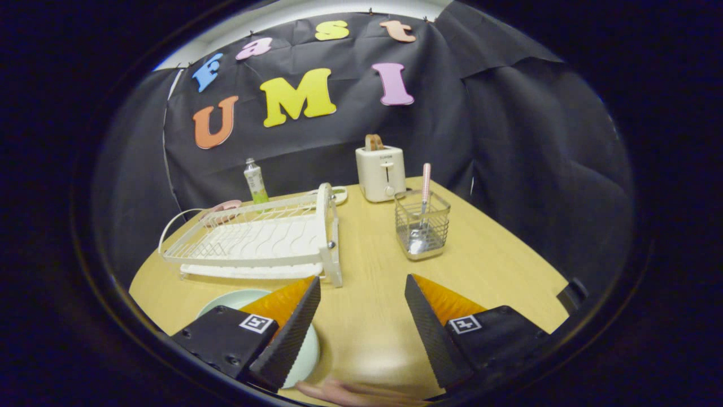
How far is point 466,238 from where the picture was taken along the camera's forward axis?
1.071 ft

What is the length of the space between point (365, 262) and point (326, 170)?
607 mm

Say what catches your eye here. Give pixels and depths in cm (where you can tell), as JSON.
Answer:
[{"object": "small green bottle", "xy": [256, 182], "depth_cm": 52.4}, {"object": "spoon", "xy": [424, 195], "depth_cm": 31.1}, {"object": "white toaster", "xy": [381, 172], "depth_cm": 48.9}, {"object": "pale green plate", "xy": [231, 301], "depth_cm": 18.4}, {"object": "white dish rack", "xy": [254, 240], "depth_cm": 36.9}, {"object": "wire basket", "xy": [422, 232]}]

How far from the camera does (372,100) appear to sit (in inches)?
27.03

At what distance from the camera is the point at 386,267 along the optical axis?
0.930ft

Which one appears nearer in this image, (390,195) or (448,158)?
(390,195)

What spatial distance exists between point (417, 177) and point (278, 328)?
854 mm

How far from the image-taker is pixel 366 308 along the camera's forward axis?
20.4cm

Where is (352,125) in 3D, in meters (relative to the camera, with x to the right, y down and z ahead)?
(-0.062, -0.422, 0.730)

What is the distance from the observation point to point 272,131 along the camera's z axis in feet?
2.238

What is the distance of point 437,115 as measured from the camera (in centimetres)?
74.1

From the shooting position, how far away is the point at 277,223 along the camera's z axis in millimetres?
444

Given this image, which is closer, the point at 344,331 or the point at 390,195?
the point at 344,331

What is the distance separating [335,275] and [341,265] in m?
0.057

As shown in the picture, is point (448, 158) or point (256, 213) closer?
point (256, 213)

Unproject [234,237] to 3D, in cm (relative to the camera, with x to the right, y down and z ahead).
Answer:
(-35.0, 9.0, 38.0)

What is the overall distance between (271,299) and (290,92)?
0.903 m

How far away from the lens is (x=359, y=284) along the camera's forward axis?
25.3 centimetres
